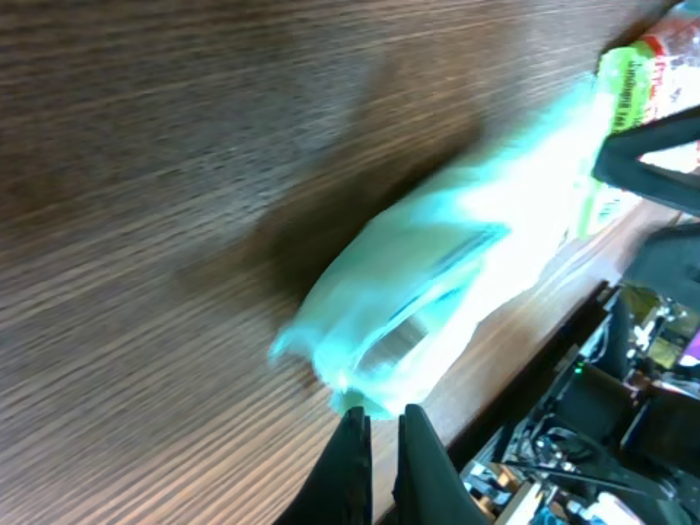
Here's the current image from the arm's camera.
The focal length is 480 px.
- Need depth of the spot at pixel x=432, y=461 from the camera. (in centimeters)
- 6.9 cm
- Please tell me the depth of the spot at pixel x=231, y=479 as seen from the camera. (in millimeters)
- 162 mm
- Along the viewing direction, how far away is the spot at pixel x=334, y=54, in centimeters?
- 10.5 cm
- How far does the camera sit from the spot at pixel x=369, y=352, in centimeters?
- 12.5 cm
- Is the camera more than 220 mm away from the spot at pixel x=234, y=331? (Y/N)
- N
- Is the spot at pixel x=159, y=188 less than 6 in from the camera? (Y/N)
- Y
